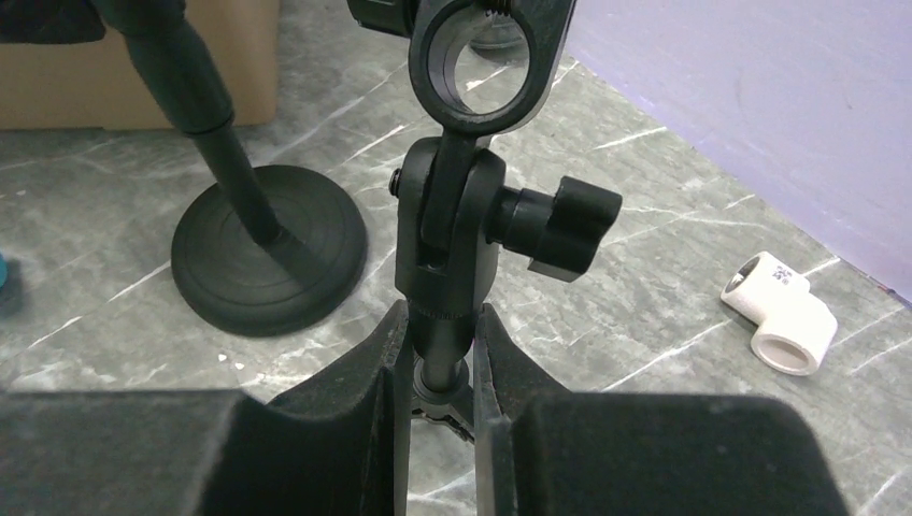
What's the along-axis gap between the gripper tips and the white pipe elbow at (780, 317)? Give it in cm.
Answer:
~6.0 cm
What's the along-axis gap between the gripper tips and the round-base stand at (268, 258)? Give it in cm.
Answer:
~8.5 cm
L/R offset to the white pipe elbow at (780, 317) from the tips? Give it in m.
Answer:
right by 0.184 m
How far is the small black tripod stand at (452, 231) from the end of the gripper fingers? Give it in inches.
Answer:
~2.2 in
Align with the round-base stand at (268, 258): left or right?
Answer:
left
